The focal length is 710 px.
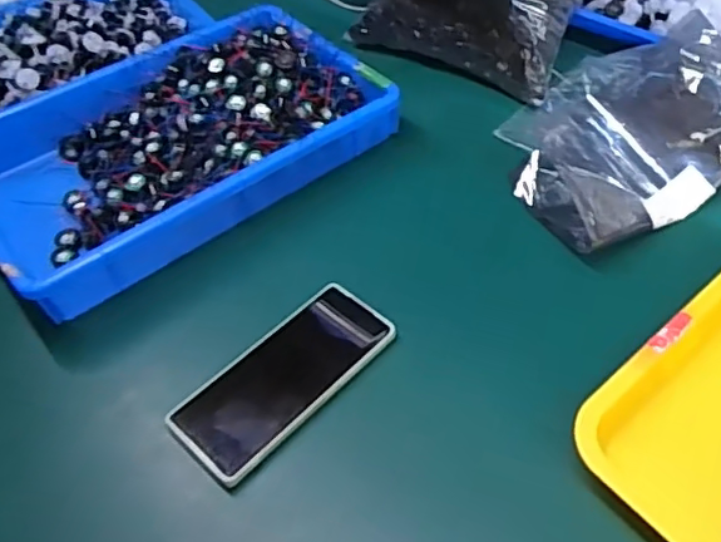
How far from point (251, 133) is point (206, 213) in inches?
3.39

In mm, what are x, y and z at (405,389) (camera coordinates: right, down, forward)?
(35, 82, 520)

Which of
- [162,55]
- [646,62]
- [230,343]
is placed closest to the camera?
[230,343]

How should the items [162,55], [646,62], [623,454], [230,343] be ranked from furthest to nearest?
[162,55]
[646,62]
[230,343]
[623,454]

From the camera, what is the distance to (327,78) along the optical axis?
66.8cm

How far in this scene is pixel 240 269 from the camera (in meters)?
0.594

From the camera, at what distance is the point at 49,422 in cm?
53.3

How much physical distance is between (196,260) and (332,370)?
0.158 meters

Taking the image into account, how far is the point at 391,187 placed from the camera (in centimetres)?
64.4

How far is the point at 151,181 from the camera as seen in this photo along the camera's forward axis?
0.624m

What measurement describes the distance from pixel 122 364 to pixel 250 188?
0.164m

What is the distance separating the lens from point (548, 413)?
0.489 meters

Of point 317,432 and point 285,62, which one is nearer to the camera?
point 317,432

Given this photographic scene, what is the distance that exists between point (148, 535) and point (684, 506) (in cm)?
34.6

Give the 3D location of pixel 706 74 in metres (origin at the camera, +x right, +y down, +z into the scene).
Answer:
(0.308, -0.175, 0.583)

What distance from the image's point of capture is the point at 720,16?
0.709 m

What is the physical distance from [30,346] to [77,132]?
21.5cm

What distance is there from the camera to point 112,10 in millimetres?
771

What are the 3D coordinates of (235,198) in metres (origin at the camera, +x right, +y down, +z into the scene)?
(-0.099, -0.062, 0.598)

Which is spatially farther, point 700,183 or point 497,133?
point 497,133

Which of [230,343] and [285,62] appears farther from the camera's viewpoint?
[285,62]

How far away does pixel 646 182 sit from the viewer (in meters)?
0.597

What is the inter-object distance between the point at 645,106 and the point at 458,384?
1.049ft
